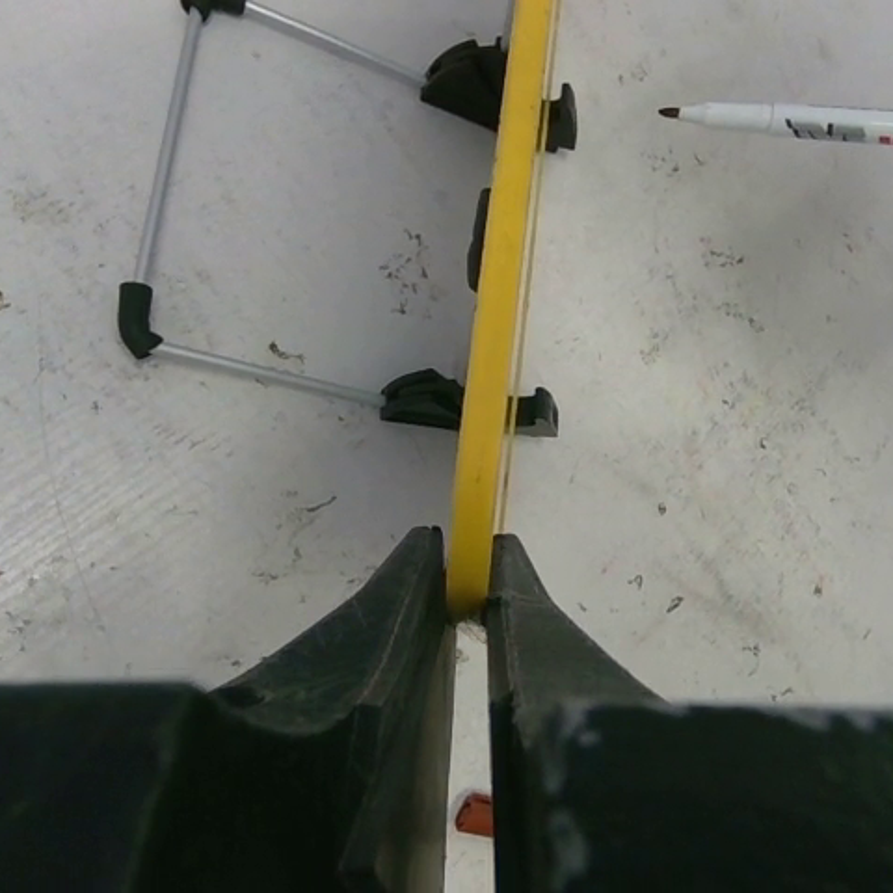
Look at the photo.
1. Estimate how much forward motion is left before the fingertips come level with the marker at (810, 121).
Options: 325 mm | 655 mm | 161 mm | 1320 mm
161 mm
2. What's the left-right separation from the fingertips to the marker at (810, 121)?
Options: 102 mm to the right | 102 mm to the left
102 mm to the right
